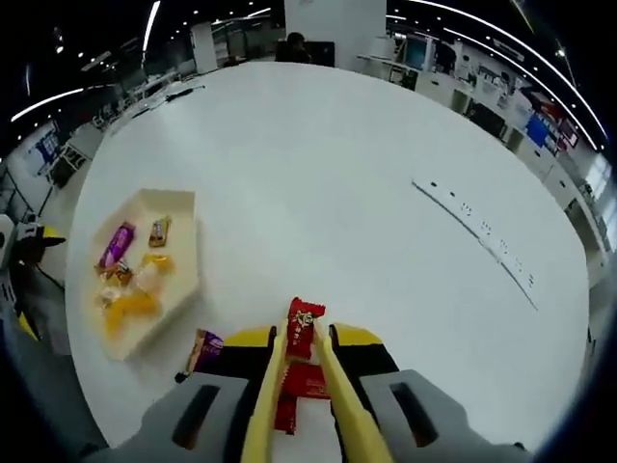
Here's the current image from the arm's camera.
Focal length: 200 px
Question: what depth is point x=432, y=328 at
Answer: Approx. 149 millimeters.

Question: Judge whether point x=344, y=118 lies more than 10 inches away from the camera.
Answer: Yes.

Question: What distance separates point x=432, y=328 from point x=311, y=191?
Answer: Approx. 202 millimeters.

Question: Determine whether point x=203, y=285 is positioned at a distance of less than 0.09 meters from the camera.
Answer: No.

